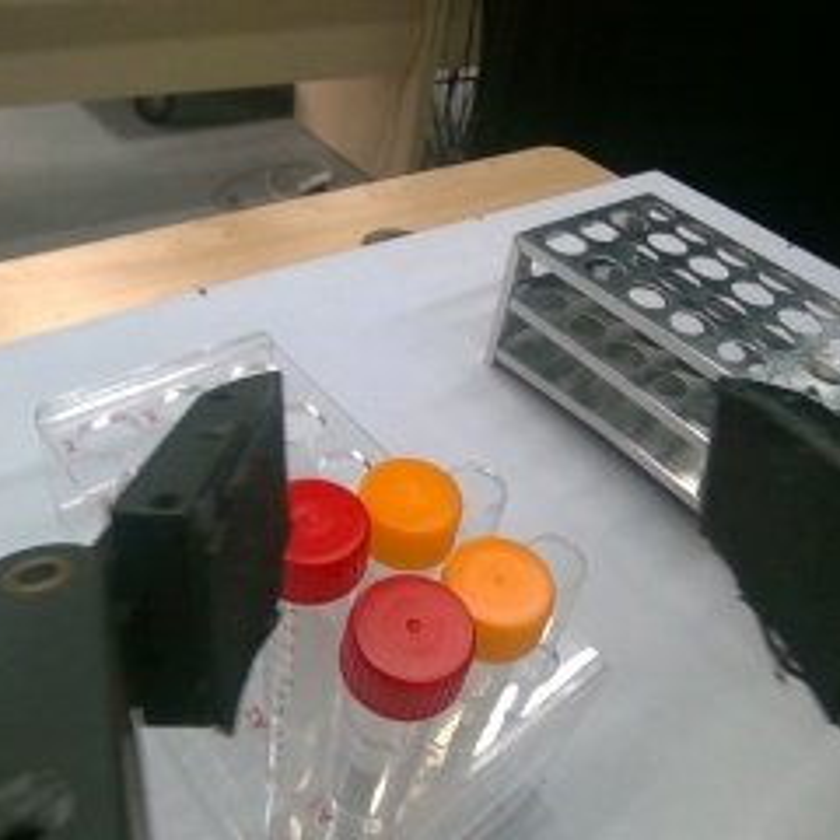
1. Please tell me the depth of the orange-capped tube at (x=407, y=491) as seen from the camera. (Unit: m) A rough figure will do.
0.15
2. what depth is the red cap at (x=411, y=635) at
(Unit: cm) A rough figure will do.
12
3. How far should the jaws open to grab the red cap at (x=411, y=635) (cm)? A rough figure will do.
2
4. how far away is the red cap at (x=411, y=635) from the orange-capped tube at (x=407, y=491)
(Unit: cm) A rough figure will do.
4
